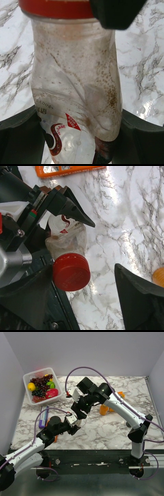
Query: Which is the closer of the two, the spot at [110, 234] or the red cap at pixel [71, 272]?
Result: red cap at pixel [71, 272]
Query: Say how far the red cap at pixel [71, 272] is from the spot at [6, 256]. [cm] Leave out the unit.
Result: 5.9
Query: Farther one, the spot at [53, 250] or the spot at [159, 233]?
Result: spot at [159, 233]
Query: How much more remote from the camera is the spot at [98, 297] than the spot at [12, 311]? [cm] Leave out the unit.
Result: 35.5
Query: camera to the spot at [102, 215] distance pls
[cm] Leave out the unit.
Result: 36.3
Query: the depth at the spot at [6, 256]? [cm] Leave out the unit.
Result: 9.4
